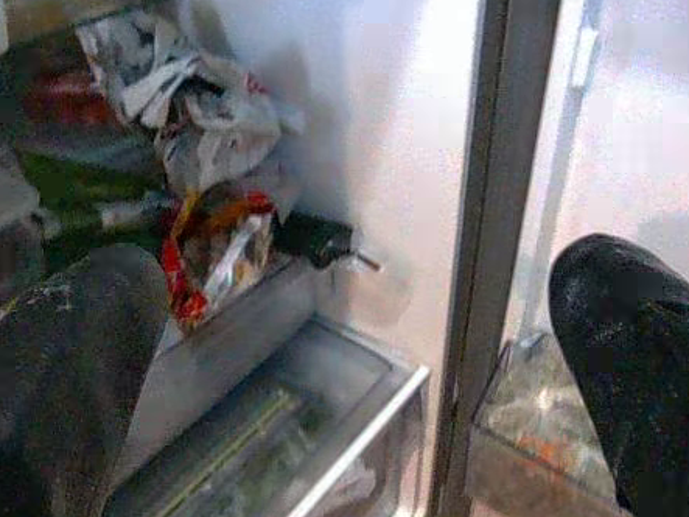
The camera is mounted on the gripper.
* **camera distance difference the point at (x=423, y=430) vs the red-and-yellow packet near (x=212, y=249):** 0.18 m.
* **camera distance difference the point at (x=223, y=158) vs the point at (x=584, y=45):** 0.13 m.
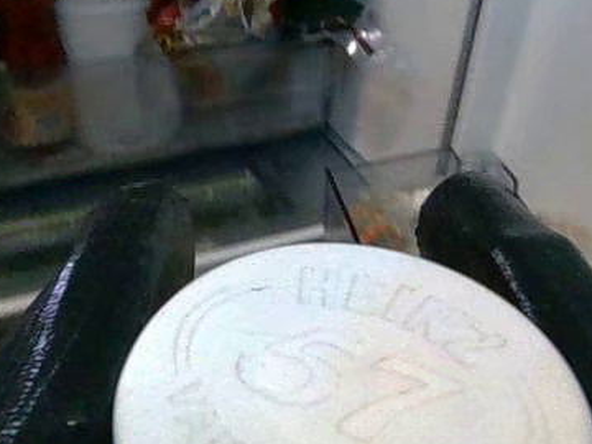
* **camera distance difference the point at (x=68, y=64) vs the Heinz bottle near (x=356, y=410):** 0.45 m.
* **camera distance difference the point at (x=221, y=173) vs the point at (x=193, y=319):** 0.54 m.
